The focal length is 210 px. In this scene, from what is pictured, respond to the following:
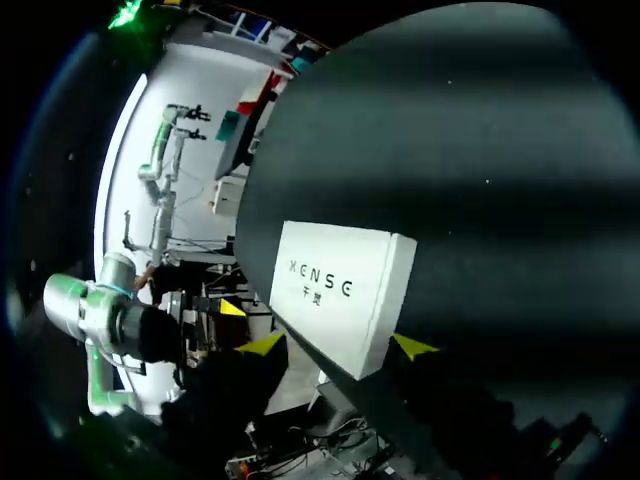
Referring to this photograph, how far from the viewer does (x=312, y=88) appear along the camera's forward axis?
0.41m

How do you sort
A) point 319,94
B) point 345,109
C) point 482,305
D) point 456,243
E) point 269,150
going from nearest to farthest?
point 482,305 → point 456,243 → point 345,109 → point 319,94 → point 269,150

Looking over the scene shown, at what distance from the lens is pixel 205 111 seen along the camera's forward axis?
6.762 feet

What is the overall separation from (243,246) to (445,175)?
60.0cm

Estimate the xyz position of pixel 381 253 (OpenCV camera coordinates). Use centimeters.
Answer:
(4.1, -0.2, 17.6)

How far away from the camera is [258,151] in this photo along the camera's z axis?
66.3cm

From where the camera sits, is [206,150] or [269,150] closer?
[269,150]

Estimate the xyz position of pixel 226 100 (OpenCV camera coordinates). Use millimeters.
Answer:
(-1596, -2305, 2167)

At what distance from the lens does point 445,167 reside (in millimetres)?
171

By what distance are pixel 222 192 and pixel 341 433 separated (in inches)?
110.66

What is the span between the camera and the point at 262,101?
1.00m

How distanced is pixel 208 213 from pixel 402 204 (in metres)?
3.18

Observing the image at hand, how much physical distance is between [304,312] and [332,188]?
0.18m

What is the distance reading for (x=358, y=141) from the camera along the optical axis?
0.27 metres

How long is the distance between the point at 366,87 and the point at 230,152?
1398mm

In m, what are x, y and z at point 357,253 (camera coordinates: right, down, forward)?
(0.022, -0.002, 0.196)

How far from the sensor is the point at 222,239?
113.66 inches

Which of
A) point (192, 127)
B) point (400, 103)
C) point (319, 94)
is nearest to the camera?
point (400, 103)

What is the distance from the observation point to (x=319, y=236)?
0.804 ft

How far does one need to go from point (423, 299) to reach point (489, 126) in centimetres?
18.4

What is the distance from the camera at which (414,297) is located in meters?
0.19

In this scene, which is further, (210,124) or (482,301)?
(210,124)

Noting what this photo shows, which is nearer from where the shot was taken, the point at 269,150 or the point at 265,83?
the point at 269,150
